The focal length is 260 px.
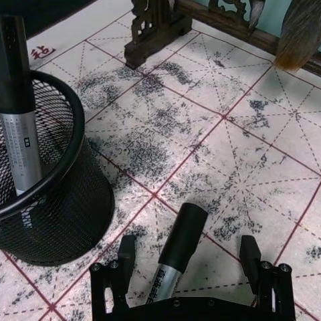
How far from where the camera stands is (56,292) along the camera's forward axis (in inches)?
6.93

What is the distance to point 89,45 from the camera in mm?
308

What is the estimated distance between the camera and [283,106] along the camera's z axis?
0.249 meters

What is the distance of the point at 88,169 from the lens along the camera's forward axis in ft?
0.489

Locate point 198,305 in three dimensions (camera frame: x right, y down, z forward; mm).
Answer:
(16, 61, 108)

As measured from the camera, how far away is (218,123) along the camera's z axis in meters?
0.241

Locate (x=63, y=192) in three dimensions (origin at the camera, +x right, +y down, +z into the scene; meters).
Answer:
(-0.047, 0.016, 0.132)

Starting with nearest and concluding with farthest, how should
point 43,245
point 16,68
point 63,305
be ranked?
point 16,68
point 43,245
point 63,305

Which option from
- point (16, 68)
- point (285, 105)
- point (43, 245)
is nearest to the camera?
point (16, 68)

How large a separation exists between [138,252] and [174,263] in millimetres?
32

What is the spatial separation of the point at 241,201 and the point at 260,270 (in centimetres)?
7.0

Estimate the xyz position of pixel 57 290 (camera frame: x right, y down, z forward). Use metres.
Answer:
(-0.068, 0.086, 0.177)

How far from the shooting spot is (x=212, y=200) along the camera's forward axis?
8.02 inches

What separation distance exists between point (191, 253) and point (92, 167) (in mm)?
86

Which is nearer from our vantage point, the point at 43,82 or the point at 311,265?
the point at 43,82

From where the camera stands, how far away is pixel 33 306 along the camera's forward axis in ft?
0.565

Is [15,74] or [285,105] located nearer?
[15,74]

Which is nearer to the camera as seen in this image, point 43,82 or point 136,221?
point 43,82

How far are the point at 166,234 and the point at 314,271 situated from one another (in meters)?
0.106

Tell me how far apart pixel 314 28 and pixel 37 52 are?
28.1cm

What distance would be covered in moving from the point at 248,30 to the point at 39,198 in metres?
0.204

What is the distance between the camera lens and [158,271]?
0.548 ft

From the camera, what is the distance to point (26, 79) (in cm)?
13.6
